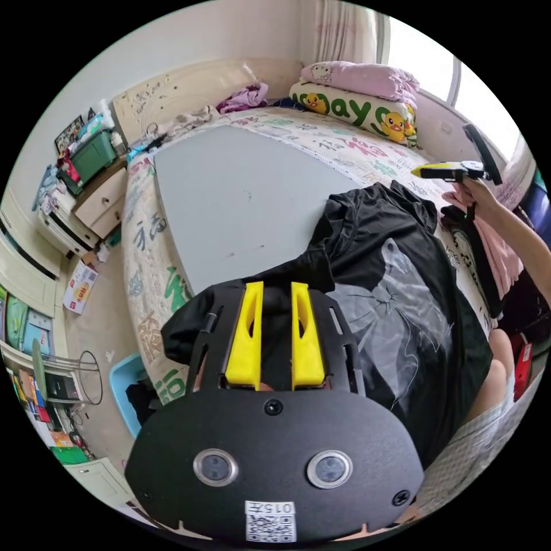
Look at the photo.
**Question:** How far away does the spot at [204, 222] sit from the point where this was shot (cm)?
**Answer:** 28.4 cm.

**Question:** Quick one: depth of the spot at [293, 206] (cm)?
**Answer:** 29.9 cm.

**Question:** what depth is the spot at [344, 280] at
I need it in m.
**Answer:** 0.231 m.

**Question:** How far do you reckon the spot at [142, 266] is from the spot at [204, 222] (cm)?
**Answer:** 17.5 cm.

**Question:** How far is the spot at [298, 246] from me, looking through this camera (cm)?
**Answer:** 25.7 cm.

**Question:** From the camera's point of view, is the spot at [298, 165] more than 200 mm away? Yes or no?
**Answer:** Yes.

